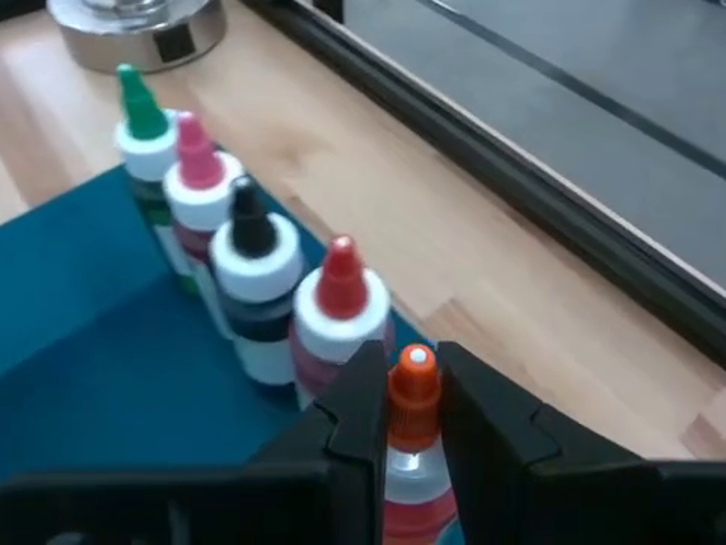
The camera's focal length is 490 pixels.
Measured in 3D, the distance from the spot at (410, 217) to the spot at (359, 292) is 16.5 centimetres.
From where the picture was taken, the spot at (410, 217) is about 29.0 centimetres away.
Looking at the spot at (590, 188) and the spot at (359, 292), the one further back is the spot at (590, 188).
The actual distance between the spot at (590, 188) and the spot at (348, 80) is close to 135.5 centimetres.
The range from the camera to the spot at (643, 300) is 25.6 centimetres.
